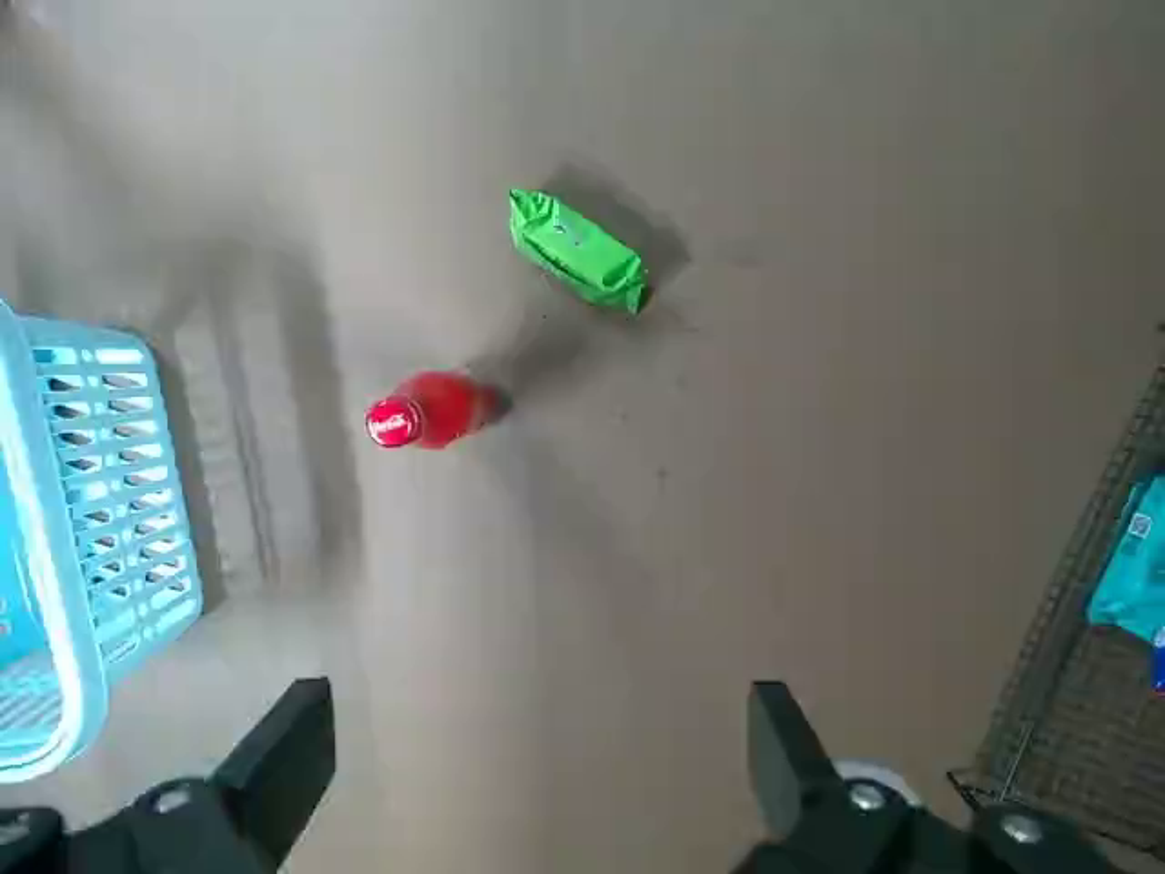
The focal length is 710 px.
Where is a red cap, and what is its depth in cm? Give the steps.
Location: (394, 419)
Opposite edges: (366, 421), (421, 421)
Size in pixels = 421 - 366 = 55 px
Actual size ≈ 3.0 cm
Distance from the camera = focal length · actual size / size in pixels = 710 · 3.0 / 55 = 38.7 cm
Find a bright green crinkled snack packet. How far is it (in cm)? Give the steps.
Location: (556, 237)
Opposite edges: (511, 209), (643, 297)
Size in pixels = √((643 - 511)² + (297 - 209)²) = 159 px
Actual size ≈ 11.5 cm
Distance from the camera = focal length · actual size / size in pixels = 710 · 11.5 / 159 = 51.4 cm
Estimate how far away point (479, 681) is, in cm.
60.4
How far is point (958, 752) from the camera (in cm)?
58.1
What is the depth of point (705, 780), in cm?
60.0
